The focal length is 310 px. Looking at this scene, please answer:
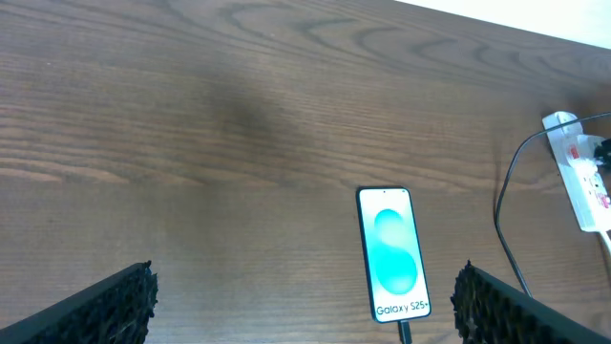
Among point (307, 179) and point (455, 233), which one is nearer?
point (307, 179)

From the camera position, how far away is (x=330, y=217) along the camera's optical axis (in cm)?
37.6

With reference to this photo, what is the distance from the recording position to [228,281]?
1.050 feet

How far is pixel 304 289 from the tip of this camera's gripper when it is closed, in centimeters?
26.1

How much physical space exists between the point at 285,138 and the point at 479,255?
30.7cm

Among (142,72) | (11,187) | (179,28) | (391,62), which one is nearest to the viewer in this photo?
(11,187)

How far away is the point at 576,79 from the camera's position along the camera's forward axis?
635 mm

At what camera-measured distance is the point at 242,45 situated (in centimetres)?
42.3

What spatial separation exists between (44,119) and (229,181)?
7.85 inches

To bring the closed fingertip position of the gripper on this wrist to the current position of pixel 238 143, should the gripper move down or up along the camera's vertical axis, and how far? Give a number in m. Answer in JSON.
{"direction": "up", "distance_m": 0.068}

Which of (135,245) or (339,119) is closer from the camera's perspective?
(135,245)

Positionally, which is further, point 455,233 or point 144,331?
point 455,233

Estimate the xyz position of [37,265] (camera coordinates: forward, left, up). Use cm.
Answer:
(27.8, 24.5, -8.4)

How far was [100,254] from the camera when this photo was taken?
0.968ft

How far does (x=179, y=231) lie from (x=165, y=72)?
0.197 meters

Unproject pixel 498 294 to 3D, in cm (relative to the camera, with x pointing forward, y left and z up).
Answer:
(7.5, -4.6, -3.0)

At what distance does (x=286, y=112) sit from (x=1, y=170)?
0.981ft

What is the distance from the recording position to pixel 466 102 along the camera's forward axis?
0.515m

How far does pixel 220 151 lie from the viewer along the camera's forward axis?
1.192ft

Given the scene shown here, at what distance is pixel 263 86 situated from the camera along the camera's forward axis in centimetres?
41.1

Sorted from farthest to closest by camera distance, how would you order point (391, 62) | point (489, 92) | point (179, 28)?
point (489, 92)
point (391, 62)
point (179, 28)

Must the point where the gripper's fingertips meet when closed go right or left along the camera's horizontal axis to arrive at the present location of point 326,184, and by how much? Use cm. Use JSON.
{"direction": "right", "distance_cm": 2.5}

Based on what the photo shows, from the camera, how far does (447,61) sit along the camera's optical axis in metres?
0.536

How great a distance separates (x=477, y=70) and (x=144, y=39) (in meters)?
0.535

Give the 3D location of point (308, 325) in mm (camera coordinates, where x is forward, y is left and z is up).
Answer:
(328, -1, -162)

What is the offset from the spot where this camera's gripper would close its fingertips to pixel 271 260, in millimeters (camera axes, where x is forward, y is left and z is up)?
(244, 39, -62)

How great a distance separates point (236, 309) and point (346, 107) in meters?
0.291
